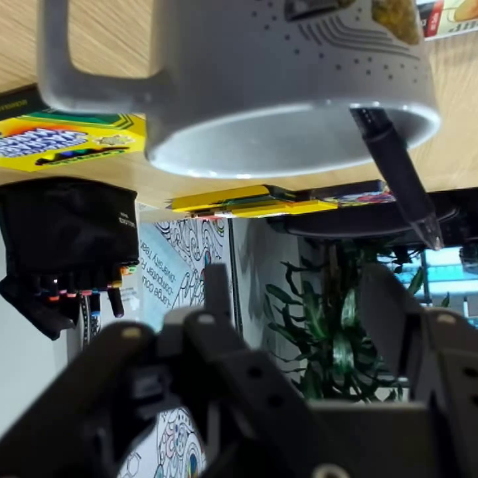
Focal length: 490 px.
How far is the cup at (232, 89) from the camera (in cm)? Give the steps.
Actual span ≈ 10.9 cm
Opposite edges: (38, 89), (434, 89)
Span in the image = 434 - 38 = 396 px
Distance from the camera = focal length * actual span / span in the image = 490 * 10.9 / 396 = 13.5 cm
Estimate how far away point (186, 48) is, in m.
0.134
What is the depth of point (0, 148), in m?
0.397
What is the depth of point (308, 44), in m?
0.122
